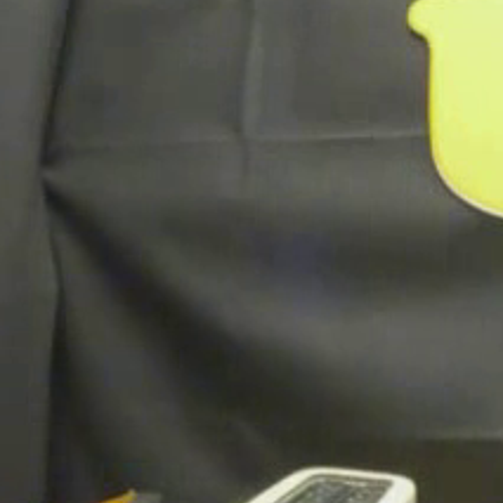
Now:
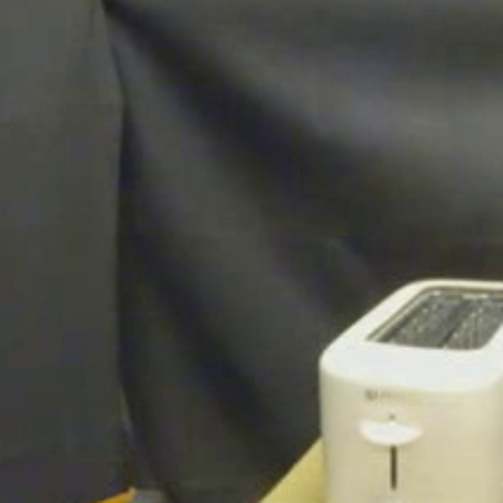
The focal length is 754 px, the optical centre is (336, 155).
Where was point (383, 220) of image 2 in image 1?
[285, 411]
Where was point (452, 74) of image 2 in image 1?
[350, 282]
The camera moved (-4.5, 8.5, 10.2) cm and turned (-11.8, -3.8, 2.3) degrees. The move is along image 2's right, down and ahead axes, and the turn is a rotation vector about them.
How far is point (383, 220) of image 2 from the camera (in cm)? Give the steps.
In image 1: (285, 411)
Lens distortion: too large to triangulate
Estimated depth ≈ 84.1 cm
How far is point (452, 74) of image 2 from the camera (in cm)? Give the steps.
In image 1: (350, 282)
Lens distortion: too large to triangulate
Estimated depth ≈ 81.0 cm
